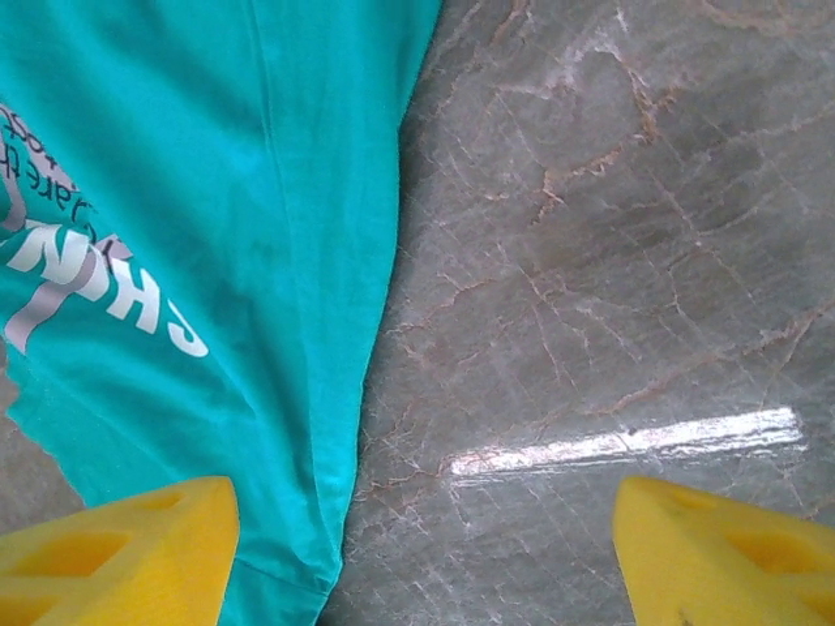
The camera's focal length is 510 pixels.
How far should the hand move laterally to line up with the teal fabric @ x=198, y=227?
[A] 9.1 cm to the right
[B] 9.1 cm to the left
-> [B]
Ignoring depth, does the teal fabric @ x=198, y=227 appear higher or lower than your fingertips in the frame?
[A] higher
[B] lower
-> [A]
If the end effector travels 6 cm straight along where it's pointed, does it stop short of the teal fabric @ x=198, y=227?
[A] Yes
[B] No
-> [A]
